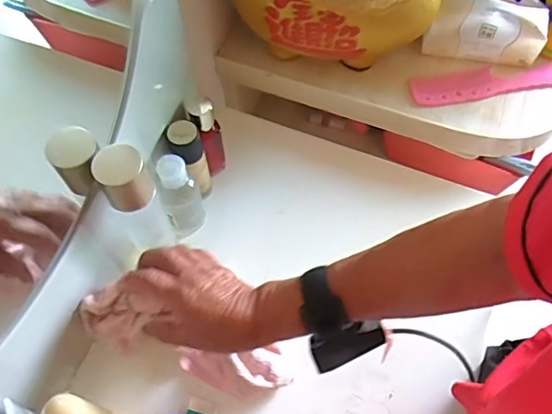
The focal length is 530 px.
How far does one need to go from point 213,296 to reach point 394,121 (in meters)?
0.331

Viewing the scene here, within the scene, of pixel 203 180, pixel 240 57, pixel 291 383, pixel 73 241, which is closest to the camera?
pixel 73 241

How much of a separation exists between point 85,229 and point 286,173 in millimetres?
258

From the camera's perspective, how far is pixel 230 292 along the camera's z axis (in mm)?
472

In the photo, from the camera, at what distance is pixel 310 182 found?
0.644 meters

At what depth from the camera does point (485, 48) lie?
65.7 centimetres

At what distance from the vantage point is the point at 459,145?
647mm

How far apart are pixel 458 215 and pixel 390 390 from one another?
8.90 inches

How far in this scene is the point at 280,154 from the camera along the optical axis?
2.153 feet

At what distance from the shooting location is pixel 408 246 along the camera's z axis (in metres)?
0.416

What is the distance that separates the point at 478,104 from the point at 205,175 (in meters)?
0.343

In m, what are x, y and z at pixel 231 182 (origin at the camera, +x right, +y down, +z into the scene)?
(-0.054, -0.030, 0.650)

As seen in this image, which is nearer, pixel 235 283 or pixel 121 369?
pixel 235 283

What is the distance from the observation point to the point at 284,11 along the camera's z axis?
549 millimetres

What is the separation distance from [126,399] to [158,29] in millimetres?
371

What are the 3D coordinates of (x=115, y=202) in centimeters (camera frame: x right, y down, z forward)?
(-13.7, -0.4, 45.9)

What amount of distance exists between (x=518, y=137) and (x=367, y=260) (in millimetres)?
308

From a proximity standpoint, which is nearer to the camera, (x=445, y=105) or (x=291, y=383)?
(x=291, y=383)

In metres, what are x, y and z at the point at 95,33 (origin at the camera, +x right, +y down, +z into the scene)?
(-0.256, -0.248, 0.763)

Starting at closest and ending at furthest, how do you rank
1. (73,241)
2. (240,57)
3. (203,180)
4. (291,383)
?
(73,241) → (291,383) → (203,180) → (240,57)

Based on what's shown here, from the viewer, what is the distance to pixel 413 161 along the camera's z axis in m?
0.768

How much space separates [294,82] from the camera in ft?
2.171

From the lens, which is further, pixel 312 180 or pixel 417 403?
pixel 312 180
